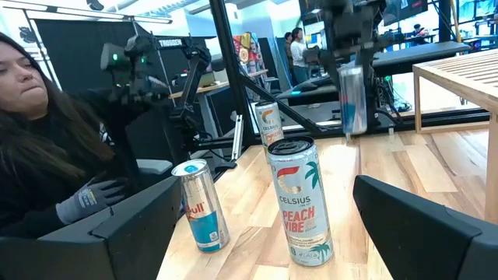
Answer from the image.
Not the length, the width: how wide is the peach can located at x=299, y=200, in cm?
About 5.6 centimeters.
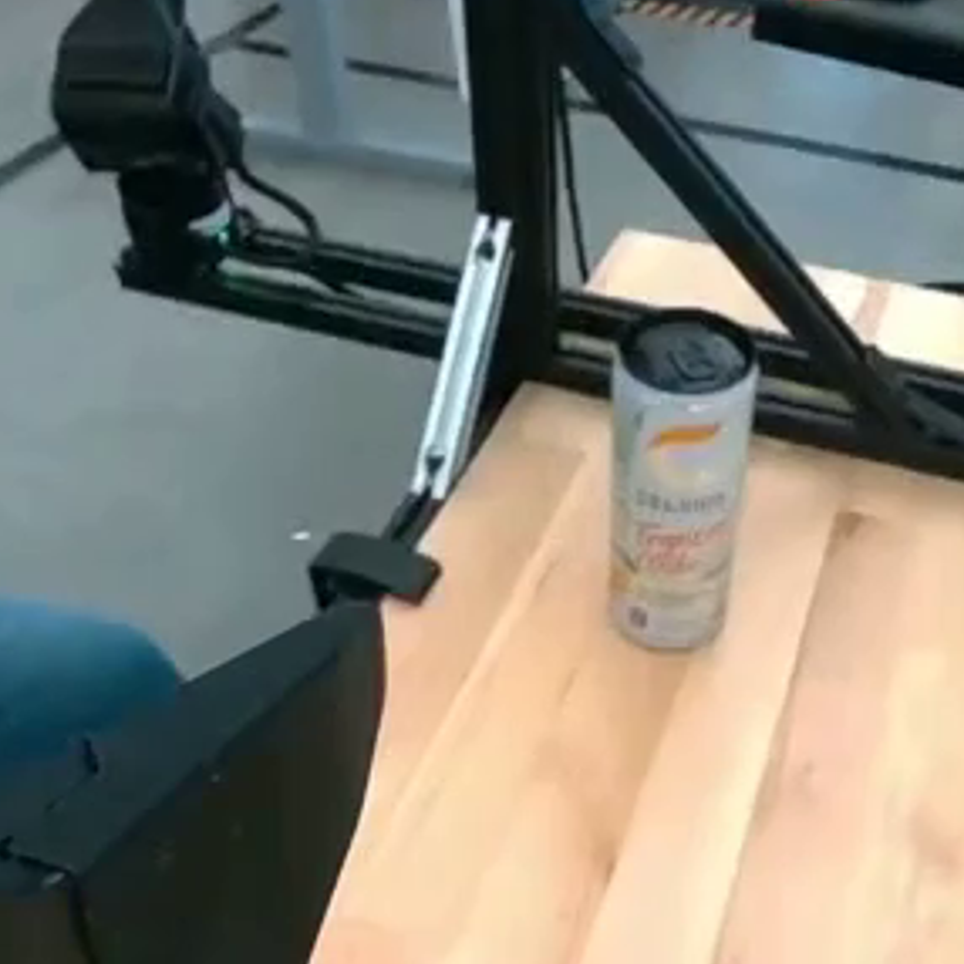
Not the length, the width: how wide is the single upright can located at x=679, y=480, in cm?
About 5.2 centimeters.
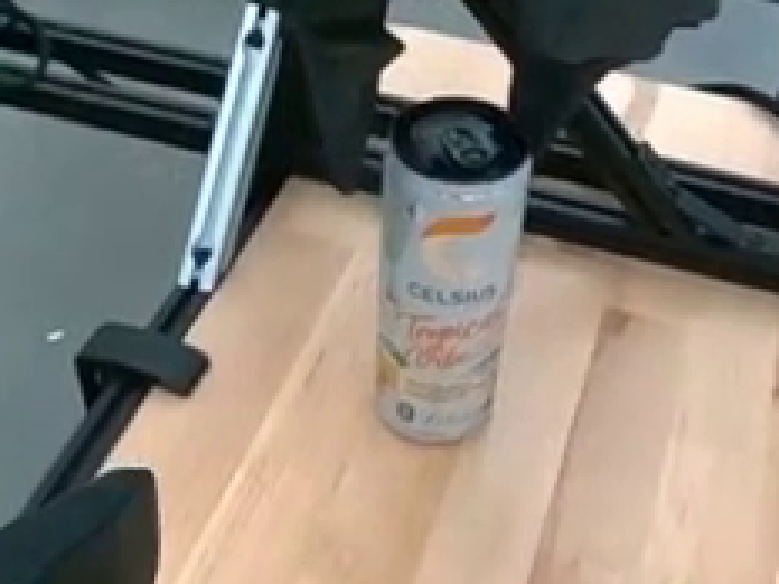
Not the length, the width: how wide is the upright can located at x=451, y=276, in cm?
About 5.6 centimeters.
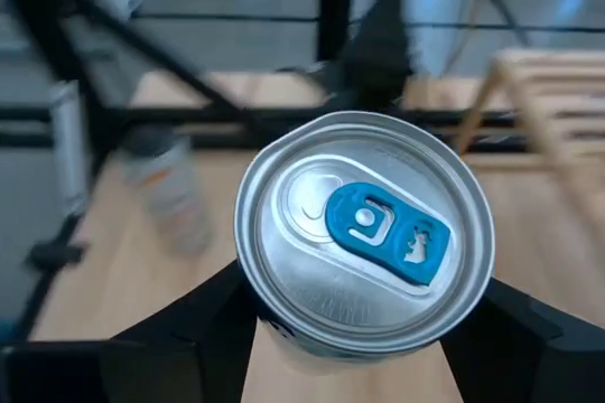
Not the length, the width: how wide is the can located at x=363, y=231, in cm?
About 5.4 centimeters.
